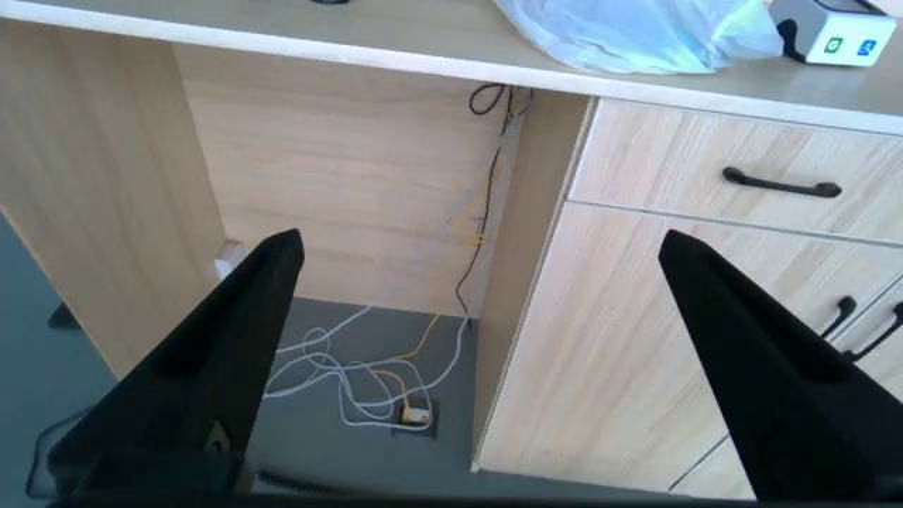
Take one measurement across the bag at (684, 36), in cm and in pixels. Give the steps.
Actual size ≈ 23.3 cm
Edge pixels: (525, 36), (779, 36)
Size in the image = 779 - 525 = 254 px
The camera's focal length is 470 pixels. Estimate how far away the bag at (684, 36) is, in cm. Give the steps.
Distance = focal length * actual size / size in the image = 470 * 23.3 / 254 = 43.1 cm
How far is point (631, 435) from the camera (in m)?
0.929
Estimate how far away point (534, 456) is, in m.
1.016
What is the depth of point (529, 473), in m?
1.077
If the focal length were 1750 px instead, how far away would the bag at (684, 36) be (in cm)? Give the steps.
Distance = focal length * actual size / size in the image = 1750 * 23.3 / 254 = 160.5 cm
